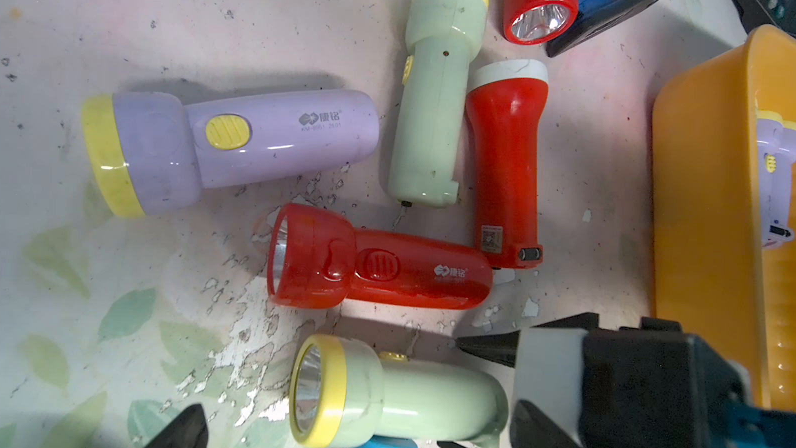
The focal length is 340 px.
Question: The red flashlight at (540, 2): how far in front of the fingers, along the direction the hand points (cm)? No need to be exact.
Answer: 19 centimetres

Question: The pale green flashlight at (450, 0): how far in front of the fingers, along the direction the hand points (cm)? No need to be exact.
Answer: 15 centimetres

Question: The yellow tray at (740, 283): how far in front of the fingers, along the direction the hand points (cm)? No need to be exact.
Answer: 13 centimetres

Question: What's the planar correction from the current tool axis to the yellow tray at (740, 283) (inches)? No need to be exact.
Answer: right by 11 inches / down by 2 inches

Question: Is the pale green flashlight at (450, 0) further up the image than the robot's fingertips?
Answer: yes

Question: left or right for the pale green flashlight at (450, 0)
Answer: right

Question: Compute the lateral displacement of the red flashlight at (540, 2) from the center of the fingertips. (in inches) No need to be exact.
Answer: right by 5 inches

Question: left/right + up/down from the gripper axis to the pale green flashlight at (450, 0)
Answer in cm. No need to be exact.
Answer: right by 5 centimetres / up by 10 centimetres

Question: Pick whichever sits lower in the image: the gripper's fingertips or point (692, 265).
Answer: the gripper's fingertips

